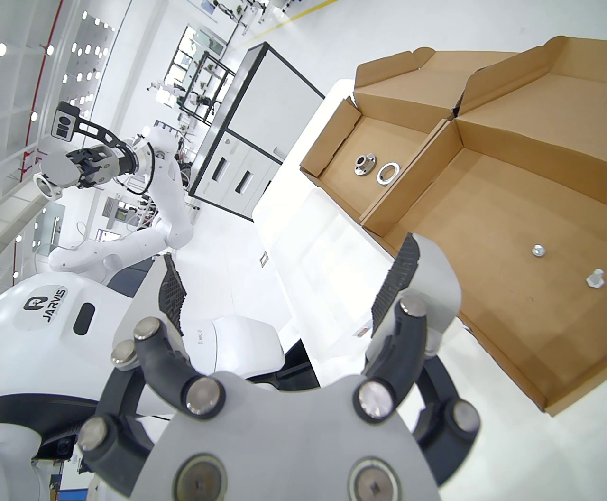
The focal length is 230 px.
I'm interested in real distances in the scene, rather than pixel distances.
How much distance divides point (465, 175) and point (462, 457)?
41.6cm

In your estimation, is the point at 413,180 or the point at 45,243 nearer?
the point at 413,180

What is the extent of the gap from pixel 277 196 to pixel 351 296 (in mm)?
520

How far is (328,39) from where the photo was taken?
97.39 inches

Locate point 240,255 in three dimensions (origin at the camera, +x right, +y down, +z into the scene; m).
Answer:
(-0.604, 0.136, 2.721)

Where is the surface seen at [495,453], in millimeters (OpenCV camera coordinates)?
(236, 238, 224)

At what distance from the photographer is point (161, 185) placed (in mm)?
550

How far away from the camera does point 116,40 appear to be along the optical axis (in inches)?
164.62

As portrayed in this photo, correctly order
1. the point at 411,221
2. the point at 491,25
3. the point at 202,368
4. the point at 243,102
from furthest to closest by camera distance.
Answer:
the point at 491,25 → the point at 243,102 → the point at 202,368 → the point at 411,221

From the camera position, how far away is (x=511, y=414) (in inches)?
8.91

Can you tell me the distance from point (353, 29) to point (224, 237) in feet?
9.474

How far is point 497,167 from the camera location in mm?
315

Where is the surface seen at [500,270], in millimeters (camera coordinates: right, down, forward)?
(276, 35, 278)

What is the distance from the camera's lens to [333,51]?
230.8cm

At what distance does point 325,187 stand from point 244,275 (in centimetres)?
202.0

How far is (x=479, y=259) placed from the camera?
11.82 inches

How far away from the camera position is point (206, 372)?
493mm

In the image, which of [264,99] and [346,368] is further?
[264,99]

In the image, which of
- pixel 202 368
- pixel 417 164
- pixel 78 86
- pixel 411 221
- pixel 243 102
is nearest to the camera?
pixel 417 164

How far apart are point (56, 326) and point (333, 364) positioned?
47.7 cm

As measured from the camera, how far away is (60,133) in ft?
1.308

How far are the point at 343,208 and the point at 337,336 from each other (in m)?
0.258

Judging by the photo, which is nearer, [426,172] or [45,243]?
[426,172]
